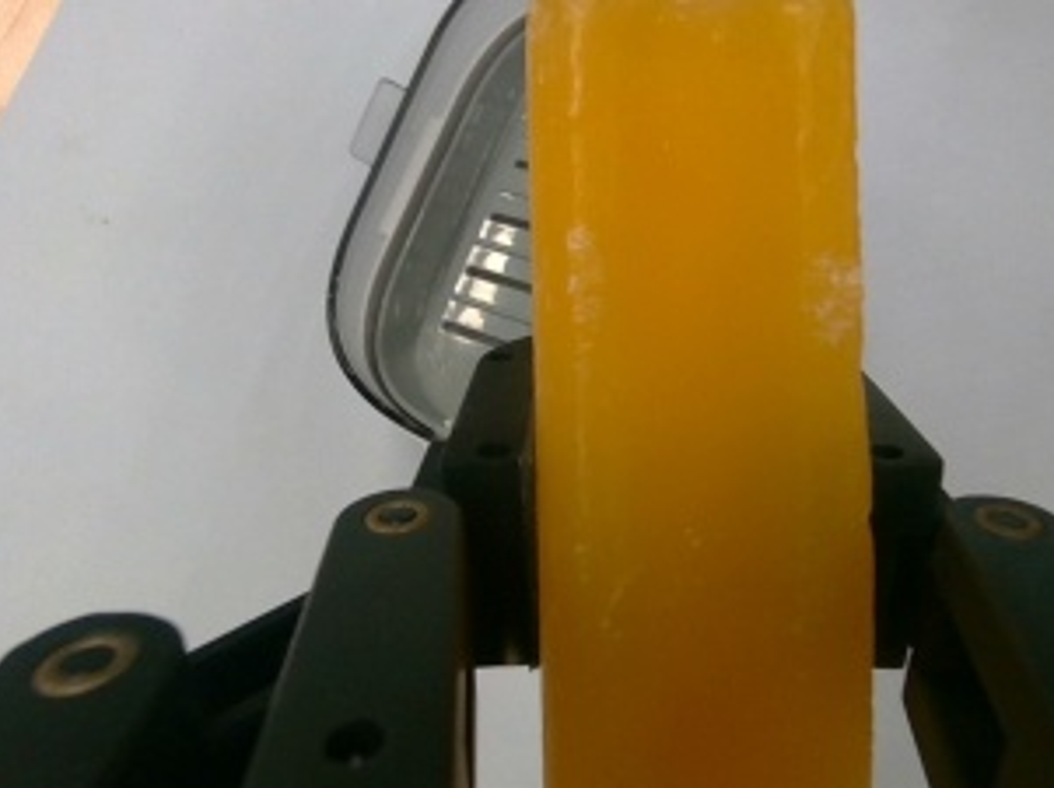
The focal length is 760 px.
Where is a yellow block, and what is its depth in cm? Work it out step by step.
Location: (705, 474)
Endpoints: (536, 423), (862, 416)
Apparent size = sqrt((862 - 536)^2 + (423 - 416)^2) = 326 px
Actual size: about 3.3 cm
Depth = focal length * actual size / apparent size = 760 * 3.3 / 326 = 7.7 cm
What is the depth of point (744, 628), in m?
0.075
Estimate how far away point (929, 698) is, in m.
0.079
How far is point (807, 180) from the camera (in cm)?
7.5
